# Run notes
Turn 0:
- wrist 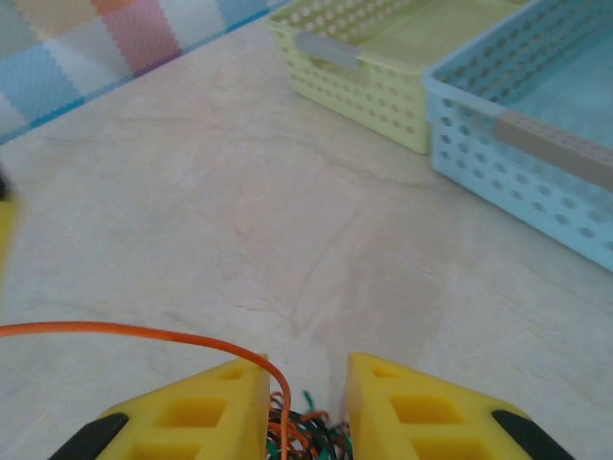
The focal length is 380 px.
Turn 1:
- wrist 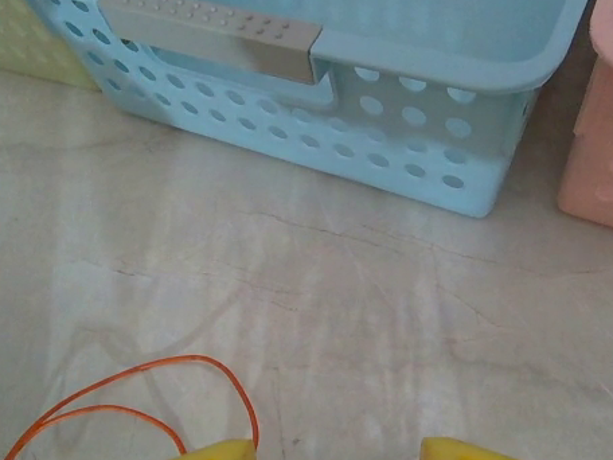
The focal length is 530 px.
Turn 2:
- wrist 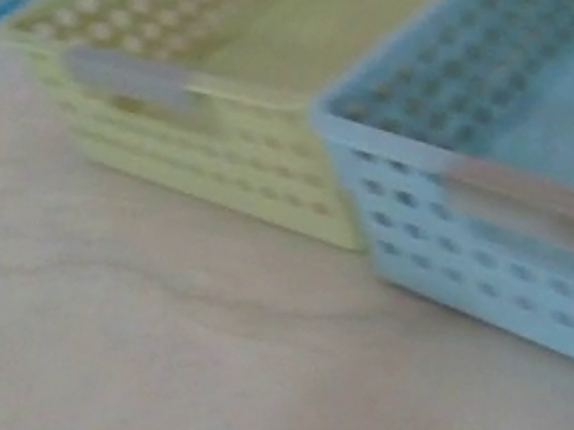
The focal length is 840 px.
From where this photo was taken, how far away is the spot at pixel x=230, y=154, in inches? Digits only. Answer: 14.2
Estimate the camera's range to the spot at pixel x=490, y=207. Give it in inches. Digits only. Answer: 9.3
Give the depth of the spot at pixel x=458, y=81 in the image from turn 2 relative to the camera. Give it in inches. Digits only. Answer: 13.6
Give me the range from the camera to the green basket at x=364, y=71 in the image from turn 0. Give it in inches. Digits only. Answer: 11.7
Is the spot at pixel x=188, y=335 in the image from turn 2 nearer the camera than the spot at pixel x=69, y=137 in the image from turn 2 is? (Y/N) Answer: Y
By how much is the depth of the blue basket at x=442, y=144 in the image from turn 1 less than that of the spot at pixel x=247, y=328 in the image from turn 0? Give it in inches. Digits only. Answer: 3.0
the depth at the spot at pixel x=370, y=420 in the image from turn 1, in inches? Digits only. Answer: 6.9
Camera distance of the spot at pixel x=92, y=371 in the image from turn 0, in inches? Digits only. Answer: 10.1
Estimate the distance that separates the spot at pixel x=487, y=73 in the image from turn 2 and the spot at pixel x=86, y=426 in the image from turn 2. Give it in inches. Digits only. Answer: 8.7
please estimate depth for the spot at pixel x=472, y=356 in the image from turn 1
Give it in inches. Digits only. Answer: 7.1
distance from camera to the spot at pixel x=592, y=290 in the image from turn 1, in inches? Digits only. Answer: 7.2
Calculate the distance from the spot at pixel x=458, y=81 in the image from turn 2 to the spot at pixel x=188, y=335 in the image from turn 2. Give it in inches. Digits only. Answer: 6.0
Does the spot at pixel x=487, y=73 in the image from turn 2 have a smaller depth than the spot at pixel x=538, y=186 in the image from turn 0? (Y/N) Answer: N
